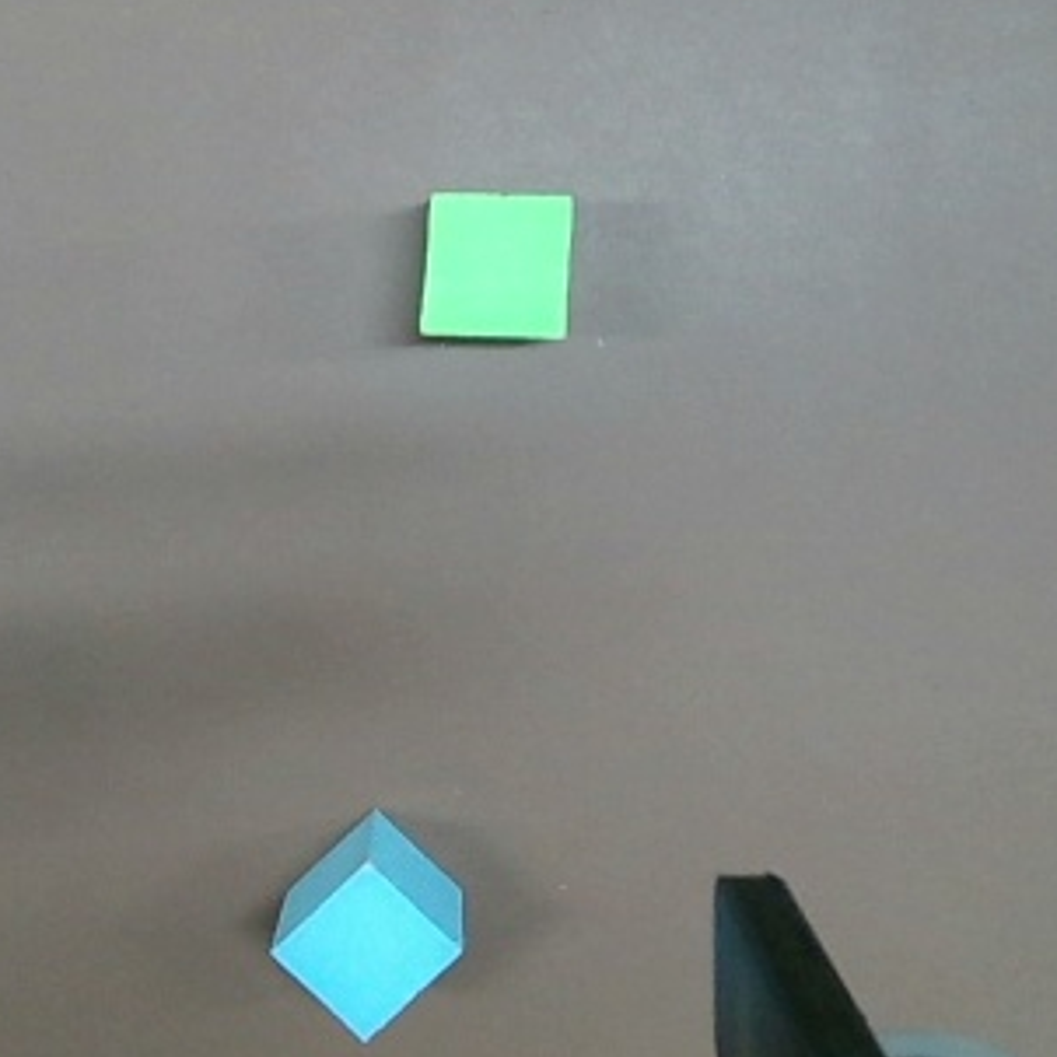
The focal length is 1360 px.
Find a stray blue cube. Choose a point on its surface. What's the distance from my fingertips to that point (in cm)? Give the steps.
Where the fingertips would meet: at (321, 897), depth ≈ 16.4 cm
Stray blue cube: at (365, 925), depth ≈ 58.5 cm
Ahead = object depth - fingertip depth = 58.5 - 16.4 = 42.1 cm
Right of the fingertips ≈ -0.9 cm
Down from the fingertips ≈ 16.6 cm
Total distance = sqrt(ahead^2 + right^2 + down^2) = sqrt(42.1^2 + (-0.9)^2 + 16.6^2) = 45.3 cm
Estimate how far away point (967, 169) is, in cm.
60.2
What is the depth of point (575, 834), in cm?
63.6
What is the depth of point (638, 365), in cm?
61.5
